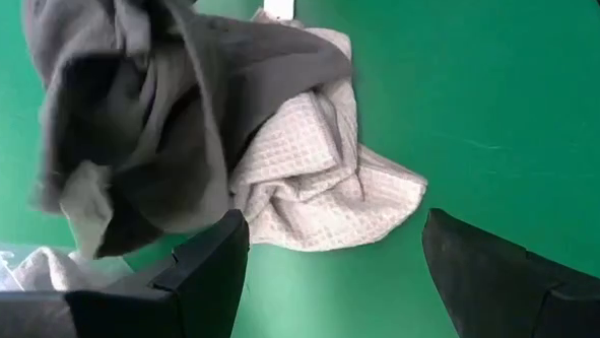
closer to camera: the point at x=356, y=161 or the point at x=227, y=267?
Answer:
point at x=227, y=267
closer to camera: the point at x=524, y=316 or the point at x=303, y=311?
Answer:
point at x=524, y=316
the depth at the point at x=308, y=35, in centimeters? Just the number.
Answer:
31.0
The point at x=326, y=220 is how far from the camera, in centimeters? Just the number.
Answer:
28.7
